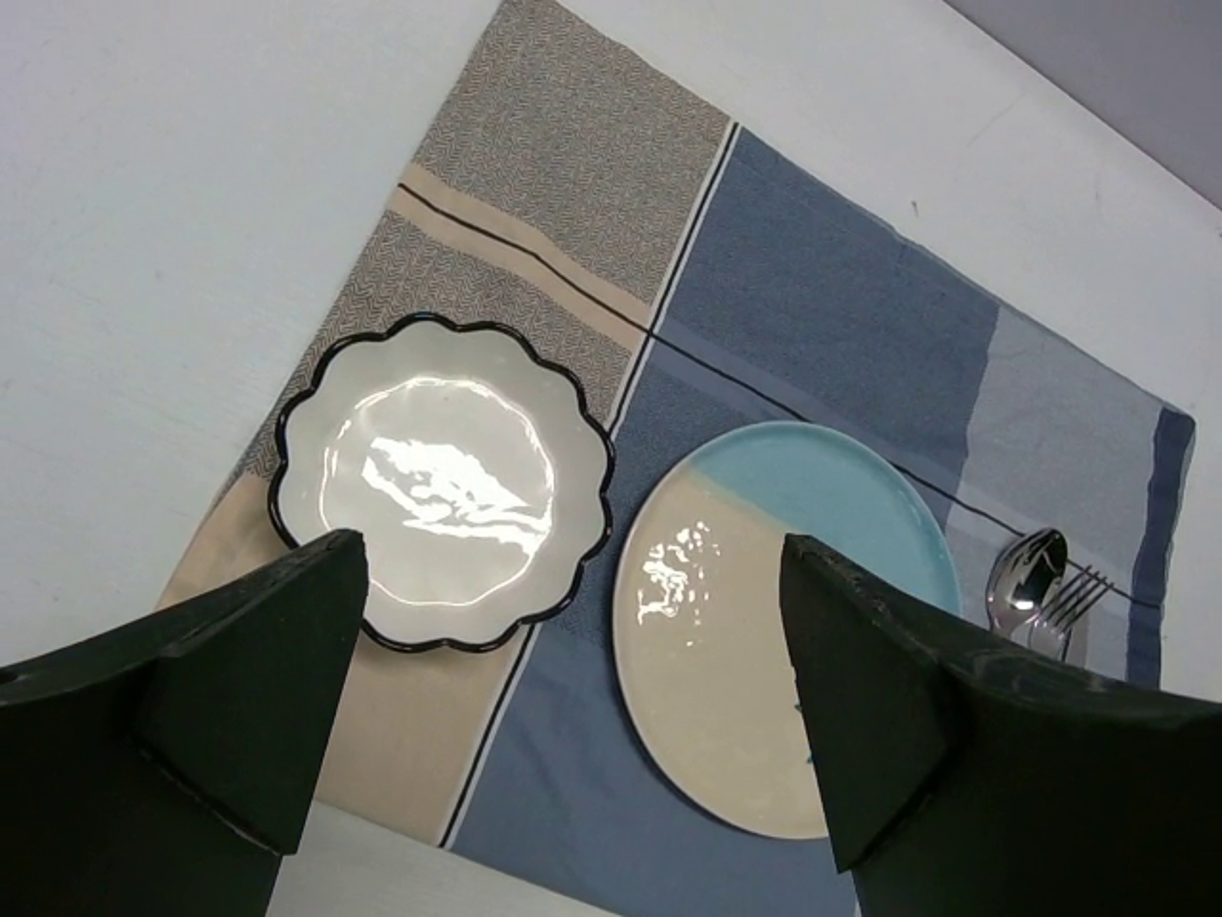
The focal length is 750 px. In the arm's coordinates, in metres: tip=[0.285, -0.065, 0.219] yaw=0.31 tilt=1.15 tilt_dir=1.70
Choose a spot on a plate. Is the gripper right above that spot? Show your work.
Plate: pixel (701, 658)
Going straight down, the gripper lands at: (420, 599)
Offset right in the picture ≈ 0.137 m
Offset up in the picture ≈ -0.026 m
Picture right, in the arm's axes = (cos(yaw), sin(yaw)) = (cos(0.31), sin(0.31)) = (0.952, 0.305)
Picture up, in the arm's axes = (-sin(yaw), cos(yaw)) = (-0.305, 0.952)
Move = offset right × picture right + offset up × picture up = 0.137 × (0.952, 0.305) + (-0.026) × (-0.305, 0.952) = (0.138, 0.017) m
New position = tip + move = (0.285, -0.065) + (0.138, 0.017) = (0.423, -0.048) m
Distance to move = √(0.138² + 0.017²) = 0.139 m
Lined up (within 0.02 m)? 0.139 ≥ 0.02, so no
